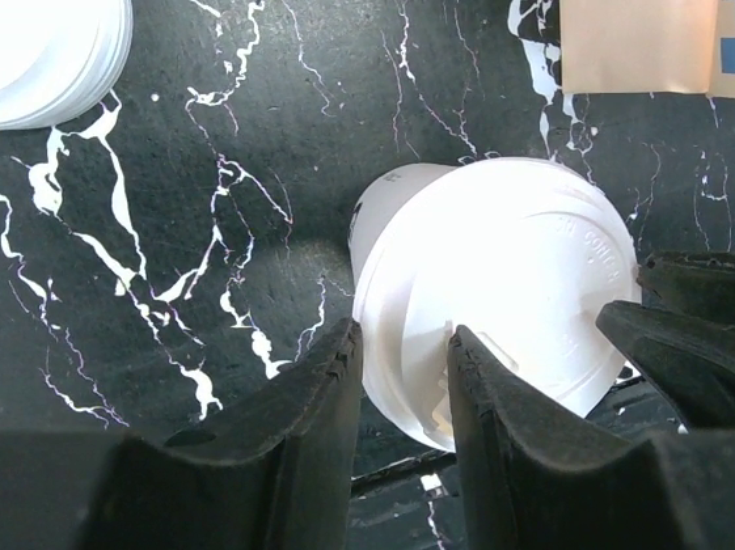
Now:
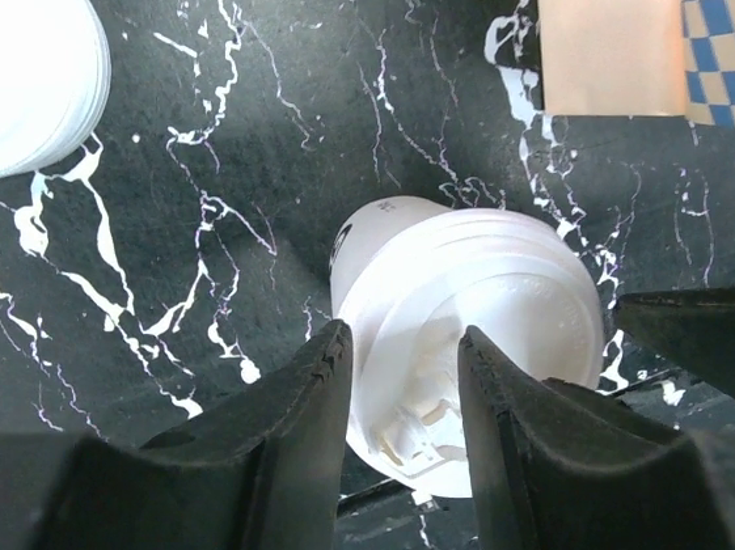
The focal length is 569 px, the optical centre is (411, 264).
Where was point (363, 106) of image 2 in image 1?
[385, 74]
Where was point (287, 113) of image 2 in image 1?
[308, 78]
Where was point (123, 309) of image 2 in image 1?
[135, 274]
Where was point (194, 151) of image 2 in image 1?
[213, 112]
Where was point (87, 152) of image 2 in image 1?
[105, 110]
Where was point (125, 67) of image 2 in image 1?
[147, 24]
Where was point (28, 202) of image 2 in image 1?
[43, 159]
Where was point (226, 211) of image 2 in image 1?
[242, 176]
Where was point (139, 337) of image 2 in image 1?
[150, 303]
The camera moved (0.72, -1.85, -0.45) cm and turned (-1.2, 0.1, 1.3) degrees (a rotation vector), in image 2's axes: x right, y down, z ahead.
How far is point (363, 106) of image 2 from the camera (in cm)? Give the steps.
In image 1: (385, 74)
Lens distortion: small
Corrected for the turn = (385, 74) rotated by (1.2, -0.1, -1.3) degrees = (379, 61)
Shift in y = 61 - 106 = -45 px
Pixels from centre = 61 - 264 = -203 px
Depth = (focal length * move down - pixels from centre * move ahead) / shift = (569 * (-1.85) - (-203) * (-0.45)) / (-45) = (-1052.65 - 91.35) / (-45) = -1144 / (-45) = 25.4 cm
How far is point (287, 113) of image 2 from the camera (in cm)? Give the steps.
In image 1: (308, 78)
Lens distortion: small
Corrected for the turn = (308, 78) rotated by (1.2, -0.1, -1.3) degrees = (302, 67)
Shift in y = 67 - 113 = -46 px
Pixels from centre = 67 - 264 = -197 px
Depth = (focal length * move down - pixels from centre * move ahead) / shift = (569 * (-1.85) - (-197) * (-0.45)) / (-46) = (-1052.65 - 88.65) / (-46) = -1141.3 / (-46) = 24.8 cm
